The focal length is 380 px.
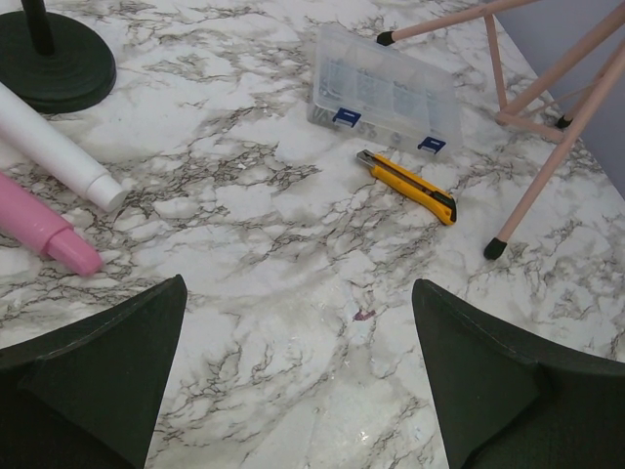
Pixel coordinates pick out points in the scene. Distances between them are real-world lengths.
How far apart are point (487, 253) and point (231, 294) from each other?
1.039ft

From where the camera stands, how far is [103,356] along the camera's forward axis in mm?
91

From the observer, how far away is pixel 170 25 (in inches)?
17.64

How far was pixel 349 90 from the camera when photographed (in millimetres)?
452

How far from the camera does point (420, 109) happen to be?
0.485 m

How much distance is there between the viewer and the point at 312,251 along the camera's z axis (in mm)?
394

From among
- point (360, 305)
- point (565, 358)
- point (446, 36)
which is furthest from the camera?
point (446, 36)

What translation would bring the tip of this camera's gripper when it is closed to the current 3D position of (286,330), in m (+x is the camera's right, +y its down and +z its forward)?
(-0.020, 0.065, 0.201)

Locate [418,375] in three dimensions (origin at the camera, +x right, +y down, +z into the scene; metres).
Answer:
(0.102, 0.136, 0.381)

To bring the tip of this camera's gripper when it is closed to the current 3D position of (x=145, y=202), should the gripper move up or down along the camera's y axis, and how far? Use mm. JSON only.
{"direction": "up", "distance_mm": 52}

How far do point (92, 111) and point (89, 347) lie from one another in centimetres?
35.8

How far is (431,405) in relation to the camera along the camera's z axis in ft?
1.221

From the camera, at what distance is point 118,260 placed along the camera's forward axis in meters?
0.322

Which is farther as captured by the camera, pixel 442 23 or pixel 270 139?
pixel 442 23

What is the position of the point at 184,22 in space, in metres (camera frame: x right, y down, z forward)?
(-0.159, -0.261, 0.458)

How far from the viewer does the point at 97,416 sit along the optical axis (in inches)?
3.52

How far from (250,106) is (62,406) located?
41.2cm

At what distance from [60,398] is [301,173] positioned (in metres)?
0.370

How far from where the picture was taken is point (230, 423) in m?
0.303

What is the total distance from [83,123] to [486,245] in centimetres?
47.4

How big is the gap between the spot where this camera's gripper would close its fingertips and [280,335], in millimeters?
210

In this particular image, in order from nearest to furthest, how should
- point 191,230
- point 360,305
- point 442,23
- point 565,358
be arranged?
point 565,358 < point 191,230 < point 360,305 < point 442,23

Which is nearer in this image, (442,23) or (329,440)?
(329,440)

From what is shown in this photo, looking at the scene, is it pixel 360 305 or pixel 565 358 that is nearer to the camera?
pixel 565 358

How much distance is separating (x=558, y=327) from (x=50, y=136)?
583 mm

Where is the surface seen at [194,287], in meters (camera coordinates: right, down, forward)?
(-0.106, 0.042, 0.336)

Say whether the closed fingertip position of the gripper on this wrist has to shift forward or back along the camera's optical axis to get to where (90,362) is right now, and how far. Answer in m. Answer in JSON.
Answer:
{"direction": "back", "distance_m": 0.063}
